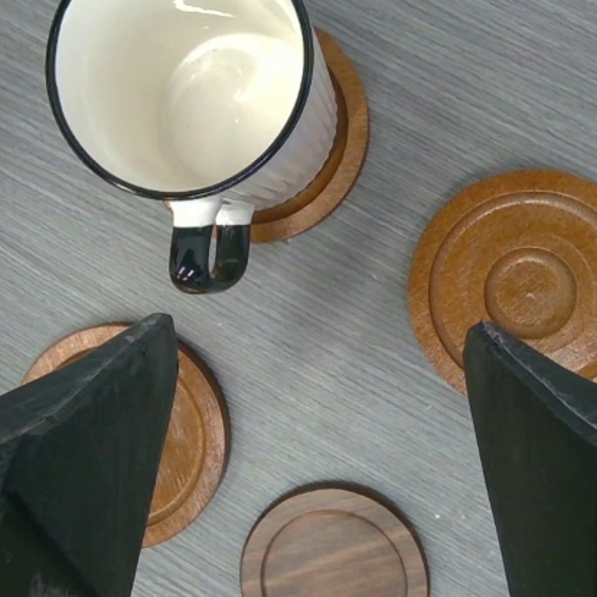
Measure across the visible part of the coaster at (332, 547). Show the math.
Actual size: about 8.0 cm
Opposite edges: (247, 542), (417, 542)
Size in the image = 417 - 247 = 170 px
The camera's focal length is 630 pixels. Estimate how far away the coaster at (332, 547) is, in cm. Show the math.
Distance from the camera = focal length * actual size / size in the image = 630 * 8.0 / 170 = 29.6 cm
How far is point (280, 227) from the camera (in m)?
0.29
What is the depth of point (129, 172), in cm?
21.2
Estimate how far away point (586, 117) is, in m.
0.28
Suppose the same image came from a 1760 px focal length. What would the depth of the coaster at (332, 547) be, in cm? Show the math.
Distance from the camera = focal length * actual size / size in the image = 1760 * 8.0 / 170 = 82.8 cm
